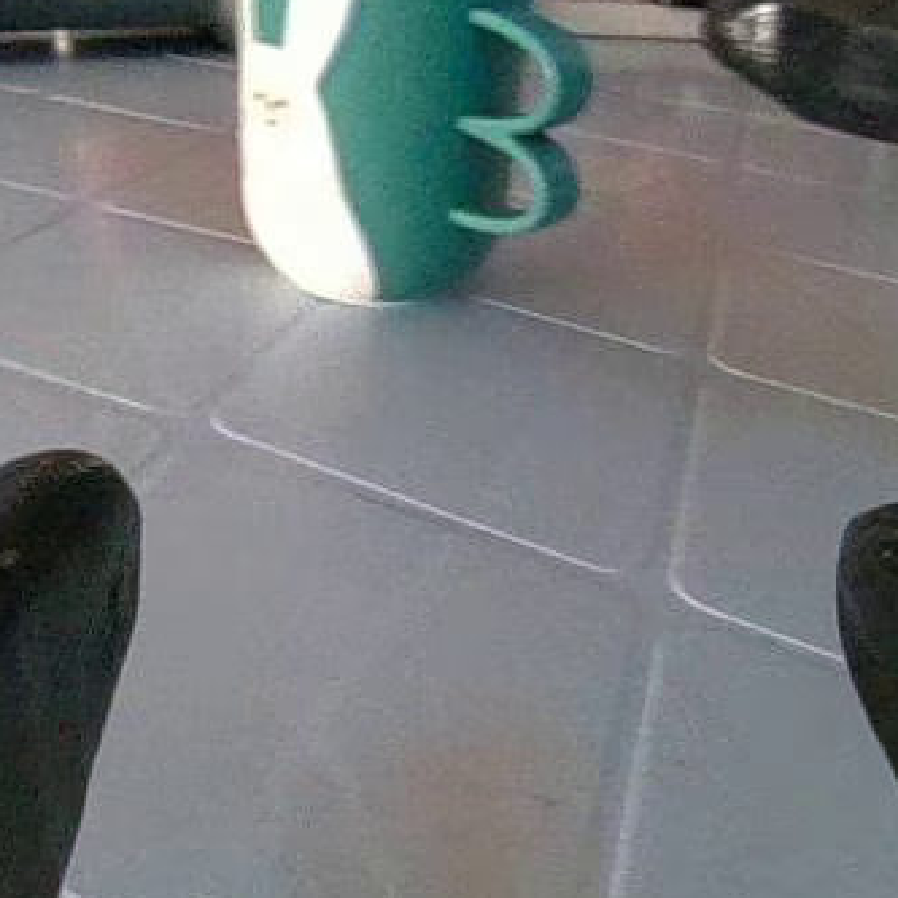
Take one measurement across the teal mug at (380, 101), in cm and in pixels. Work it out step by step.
Real size: about 9.7 cm
Opposite edges: (241, 107), (586, 94)
Size in pixels = sqrt((586 - 241)^2 + (107 - 94)^2) = 345 px
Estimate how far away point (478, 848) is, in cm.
16.5
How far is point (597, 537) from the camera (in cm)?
23.6
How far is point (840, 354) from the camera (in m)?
0.326
